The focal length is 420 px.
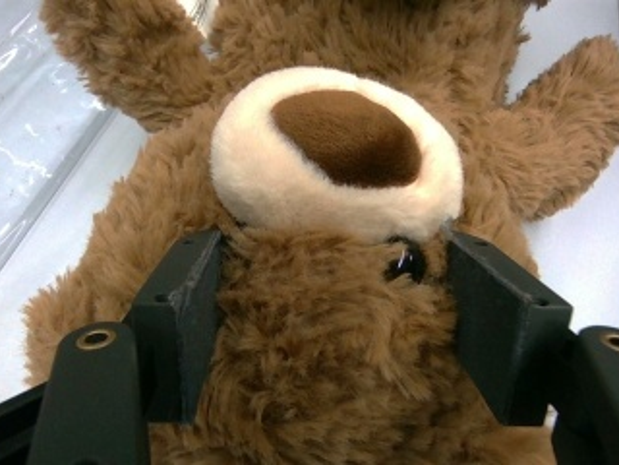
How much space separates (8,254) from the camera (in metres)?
0.199

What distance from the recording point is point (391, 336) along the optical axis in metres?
0.088

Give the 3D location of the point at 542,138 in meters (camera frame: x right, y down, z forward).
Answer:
(0.079, -0.032, 0.146)

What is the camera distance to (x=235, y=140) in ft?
0.313

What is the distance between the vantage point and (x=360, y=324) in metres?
0.087

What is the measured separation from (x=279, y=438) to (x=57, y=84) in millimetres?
265

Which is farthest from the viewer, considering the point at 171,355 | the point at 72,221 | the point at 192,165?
the point at 72,221

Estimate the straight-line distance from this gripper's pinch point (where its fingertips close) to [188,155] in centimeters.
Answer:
5.0

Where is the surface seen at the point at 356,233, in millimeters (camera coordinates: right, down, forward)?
(10, 0, 94)

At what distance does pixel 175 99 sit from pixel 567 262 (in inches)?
7.62

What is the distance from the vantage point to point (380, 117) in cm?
9.9

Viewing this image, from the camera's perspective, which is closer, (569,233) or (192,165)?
(192,165)

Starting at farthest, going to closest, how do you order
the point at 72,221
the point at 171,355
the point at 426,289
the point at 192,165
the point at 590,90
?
the point at 72,221, the point at 590,90, the point at 192,165, the point at 426,289, the point at 171,355

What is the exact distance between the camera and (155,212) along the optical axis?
10.7cm

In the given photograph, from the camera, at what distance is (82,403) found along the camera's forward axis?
0.165ft

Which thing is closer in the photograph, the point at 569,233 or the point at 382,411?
the point at 382,411

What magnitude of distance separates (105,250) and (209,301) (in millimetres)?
37

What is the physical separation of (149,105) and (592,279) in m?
0.213

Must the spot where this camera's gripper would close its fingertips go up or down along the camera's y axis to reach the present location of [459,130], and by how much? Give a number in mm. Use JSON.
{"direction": "up", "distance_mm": 41}

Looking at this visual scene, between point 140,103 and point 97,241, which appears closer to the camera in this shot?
point 97,241

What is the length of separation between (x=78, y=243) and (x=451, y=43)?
192 mm

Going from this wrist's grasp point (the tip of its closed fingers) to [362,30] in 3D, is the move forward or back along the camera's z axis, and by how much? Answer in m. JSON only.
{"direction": "forward", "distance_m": 0.057}

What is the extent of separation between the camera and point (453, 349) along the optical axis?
0.303 feet

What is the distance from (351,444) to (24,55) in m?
0.312

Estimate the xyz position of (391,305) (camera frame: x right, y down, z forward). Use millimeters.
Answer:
(17, 15, 89)

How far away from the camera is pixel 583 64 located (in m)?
0.161

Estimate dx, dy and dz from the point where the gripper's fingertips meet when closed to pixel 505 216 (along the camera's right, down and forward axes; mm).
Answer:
(51, -11, 11)
